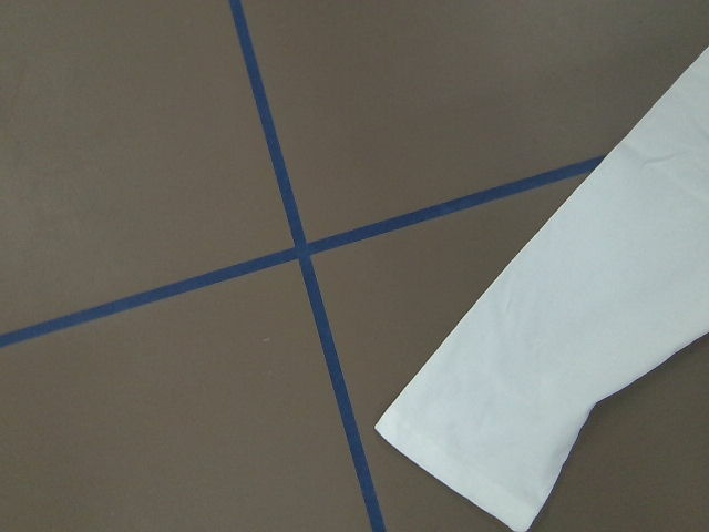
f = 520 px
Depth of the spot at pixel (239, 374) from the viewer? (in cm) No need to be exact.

40 centimeters.

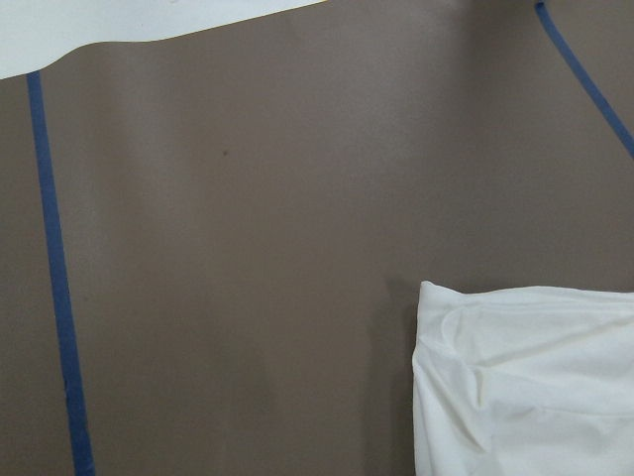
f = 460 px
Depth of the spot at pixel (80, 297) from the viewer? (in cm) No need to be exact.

28 centimeters.

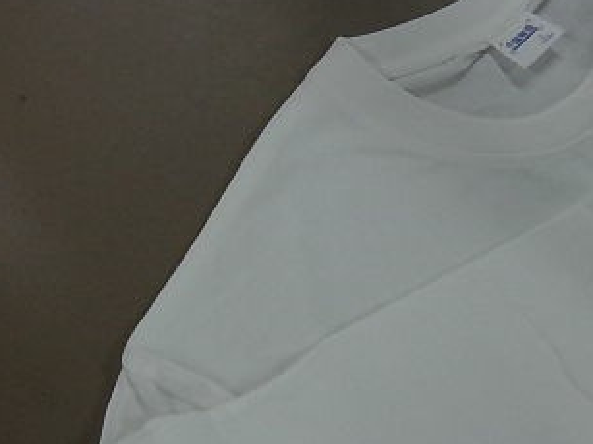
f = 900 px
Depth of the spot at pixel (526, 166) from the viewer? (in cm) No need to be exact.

41 centimeters.

